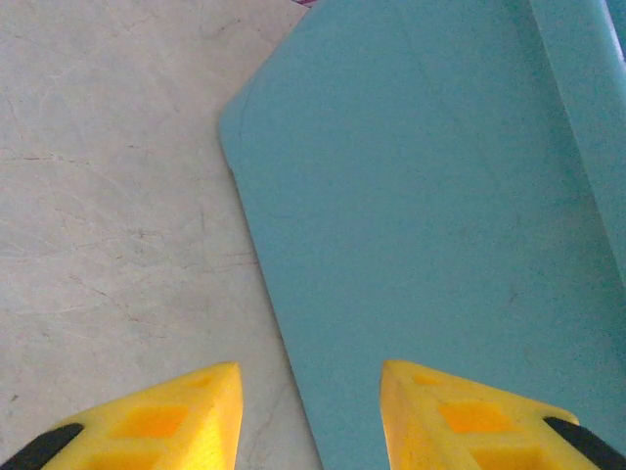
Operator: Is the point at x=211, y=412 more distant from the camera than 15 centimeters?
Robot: no
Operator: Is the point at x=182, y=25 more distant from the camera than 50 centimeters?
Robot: no
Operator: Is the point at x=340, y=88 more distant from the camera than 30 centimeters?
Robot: no
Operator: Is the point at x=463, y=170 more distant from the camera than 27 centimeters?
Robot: no
